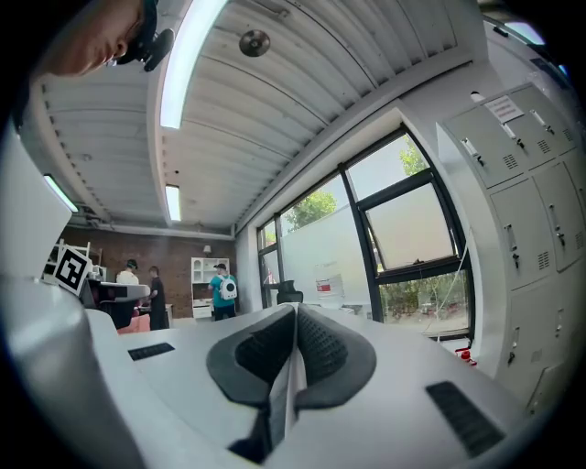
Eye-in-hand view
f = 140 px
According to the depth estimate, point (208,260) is 3.73 m from the camera.
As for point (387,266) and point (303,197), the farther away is point (303,197).
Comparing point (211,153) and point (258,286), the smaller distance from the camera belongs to point (211,153).
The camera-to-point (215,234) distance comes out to 3.99 m.
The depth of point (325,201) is 2.21 m.
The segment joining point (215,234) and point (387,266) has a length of 4.40 m.
